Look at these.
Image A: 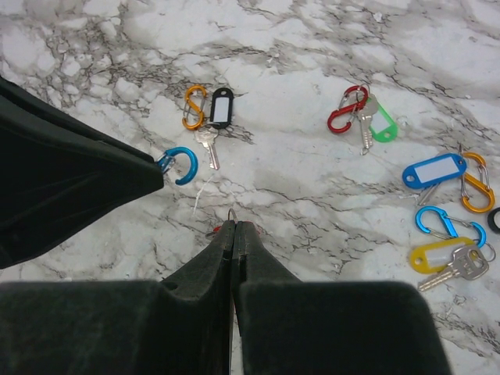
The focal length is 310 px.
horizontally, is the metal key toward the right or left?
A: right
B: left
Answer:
A
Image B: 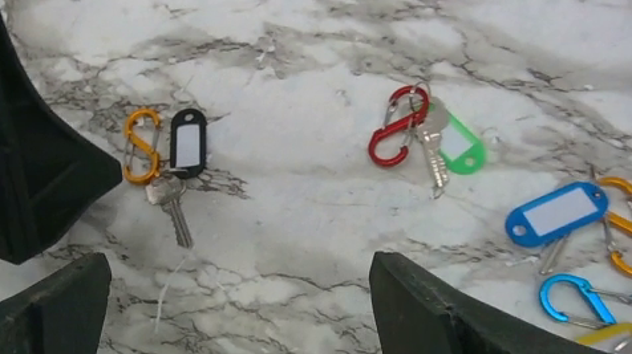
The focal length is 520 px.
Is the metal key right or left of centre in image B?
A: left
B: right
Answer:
A
